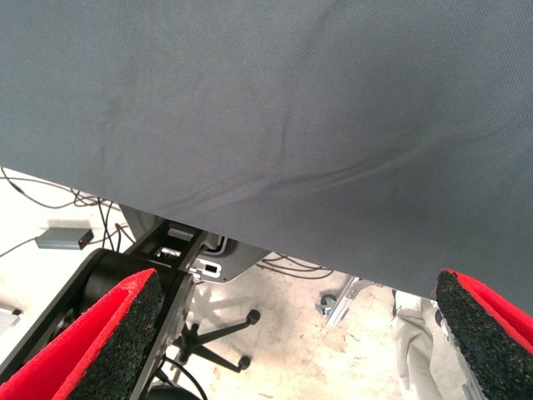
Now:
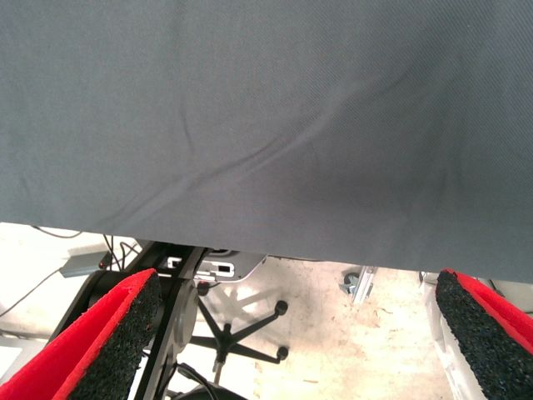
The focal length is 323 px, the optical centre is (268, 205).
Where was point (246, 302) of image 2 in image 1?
[219, 305]
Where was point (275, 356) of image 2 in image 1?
[236, 364]
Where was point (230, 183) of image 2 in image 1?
[307, 192]
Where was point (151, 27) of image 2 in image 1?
[287, 36]
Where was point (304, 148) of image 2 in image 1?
[387, 174]
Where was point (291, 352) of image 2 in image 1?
[252, 362]
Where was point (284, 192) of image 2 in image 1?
[354, 211]
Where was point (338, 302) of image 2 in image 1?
[310, 321]
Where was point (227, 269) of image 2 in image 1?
[214, 270]
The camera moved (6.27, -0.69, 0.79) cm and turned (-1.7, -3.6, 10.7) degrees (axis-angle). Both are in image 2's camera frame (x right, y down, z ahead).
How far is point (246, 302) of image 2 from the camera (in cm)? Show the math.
Same point in image 1: (219, 305)
Lens distortion: small
With the camera's turn undone = (219, 305) rotated by (1.7, 3.6, -10.7) degrees = (258, 299)
Disparity in x = 258 - 246 = 12 px
Pixels from centre = 258 - 268 = -10 px
Depth = (focal length * move right - pixels from centre * move ahead) / disparity = (323 * 6.27 - (-10) * 0.79) / 12 = (2025.21 - (-7.9)) / 12 = 2033.11 / 12 = 169.4 cm
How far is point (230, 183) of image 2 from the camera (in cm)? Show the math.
Same point in image 1: (307, 192)
Lens distortion: small
With the camera's turn undone = (307, 192) rotated by (1.7, 3.6, -10.7) degrees = (324, 173)
Disparity in x = 324 - 230 = 94 px
Pixels from centre = 324 - 268 = 56 px
Depth = (focal length * move right - pixels from centre * move ahead) / disparity = (323 * 6.27 - 56 * 0.79) / 94 = (2025.21 - 44.24) / 94 = 1980.97 / 94 = 21.1 cm
